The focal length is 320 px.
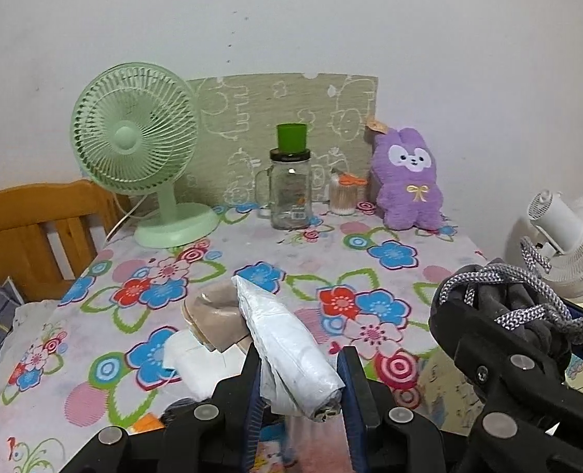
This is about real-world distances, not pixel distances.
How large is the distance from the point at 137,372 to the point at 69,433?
108 mm

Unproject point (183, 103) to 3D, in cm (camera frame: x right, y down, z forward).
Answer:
(-15.8, -19.9, 42.3)

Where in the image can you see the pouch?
[514,307]

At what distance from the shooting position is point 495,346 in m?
0.077

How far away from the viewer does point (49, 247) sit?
0.723 metres

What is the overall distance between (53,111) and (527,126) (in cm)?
117.8

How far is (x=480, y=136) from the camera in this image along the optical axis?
65.0 cm

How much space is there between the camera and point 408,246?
52.8 centimetres

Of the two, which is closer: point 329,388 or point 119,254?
point 329,388

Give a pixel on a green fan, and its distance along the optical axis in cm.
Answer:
[136,142], 41.6 cm

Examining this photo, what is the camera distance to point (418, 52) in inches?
22.37

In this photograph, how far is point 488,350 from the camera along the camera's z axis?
0.076 metres

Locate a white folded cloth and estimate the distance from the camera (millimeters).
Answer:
(198, 364), 281 millimeters

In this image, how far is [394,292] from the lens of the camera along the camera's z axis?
1.362ft

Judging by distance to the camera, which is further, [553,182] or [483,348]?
[553,182]

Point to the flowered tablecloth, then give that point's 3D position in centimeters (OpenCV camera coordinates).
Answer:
[172,271], at (-18.7, 5.2, 47.6)

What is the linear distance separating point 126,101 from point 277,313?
42.9 cm

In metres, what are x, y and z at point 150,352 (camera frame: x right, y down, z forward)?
(-0.164, 0.129, 0.325)

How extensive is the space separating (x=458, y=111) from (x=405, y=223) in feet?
1.053

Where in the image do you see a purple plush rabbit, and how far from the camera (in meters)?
(408, 178), 0.572 meters

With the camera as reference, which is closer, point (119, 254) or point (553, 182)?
point (119, 254)

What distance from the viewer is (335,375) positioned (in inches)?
3.78

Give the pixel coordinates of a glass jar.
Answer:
[289,188]
